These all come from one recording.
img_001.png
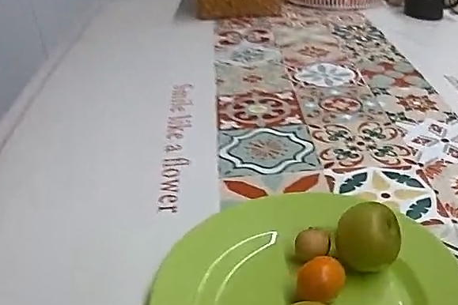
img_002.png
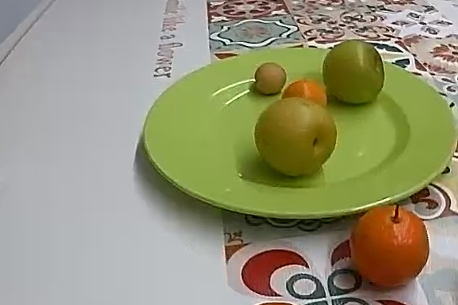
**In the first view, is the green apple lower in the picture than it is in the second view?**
yes

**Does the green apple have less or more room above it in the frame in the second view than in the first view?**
less

